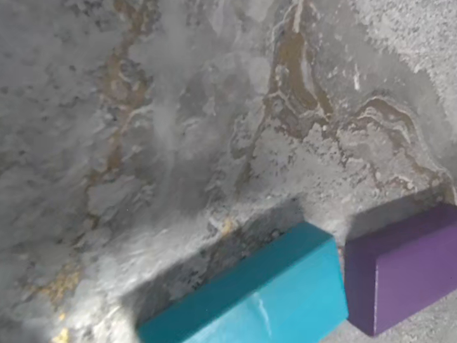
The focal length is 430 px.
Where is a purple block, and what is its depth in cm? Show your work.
Pixel: (410, 263)
Opposite edges: (395, 223), (428, 305)
Apparent span = √((428 - 395)² + (305 - 223)²) = 88 px
Real span ≈ 3.2 cm
Distance from the camera = focal length · real span / apparent span = 430 · 3.2 / 88 = 15.6 cm
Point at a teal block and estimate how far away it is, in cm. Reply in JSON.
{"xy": [232, 334], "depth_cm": 11.1}
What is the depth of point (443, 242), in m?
0.160
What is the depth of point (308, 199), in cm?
13.8
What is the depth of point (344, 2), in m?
0.132
